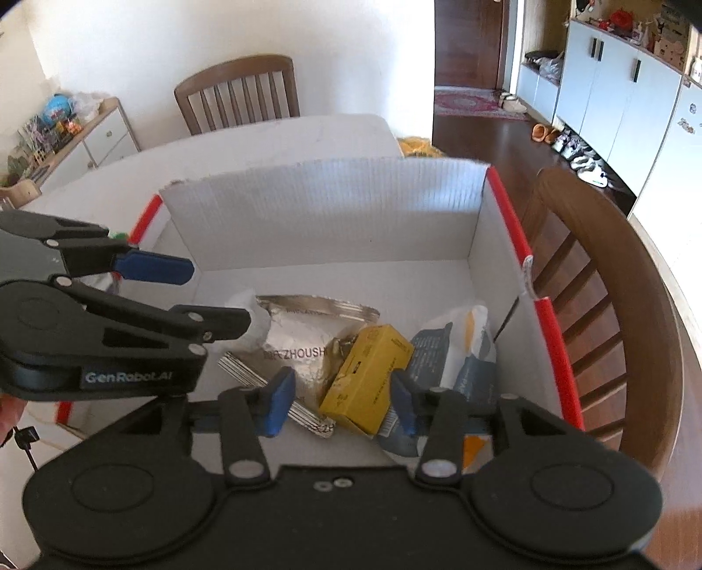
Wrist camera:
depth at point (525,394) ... 0.16 m
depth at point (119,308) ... 0.10 m
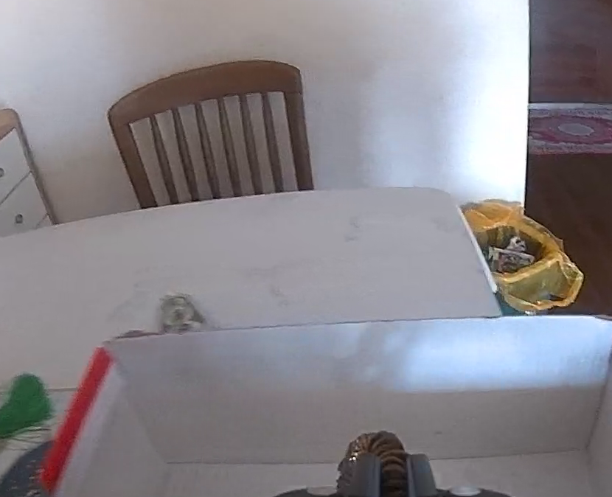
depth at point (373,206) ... 0.58 m
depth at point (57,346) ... 0.49 m
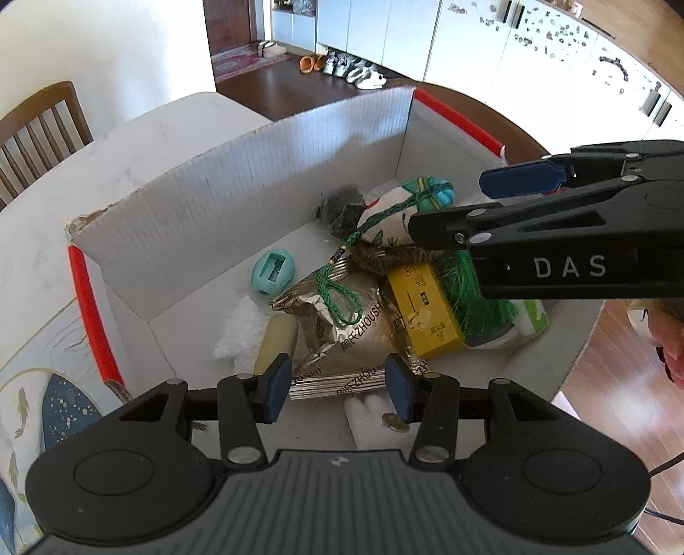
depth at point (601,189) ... 0.08 m
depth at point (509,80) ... 1.22 m
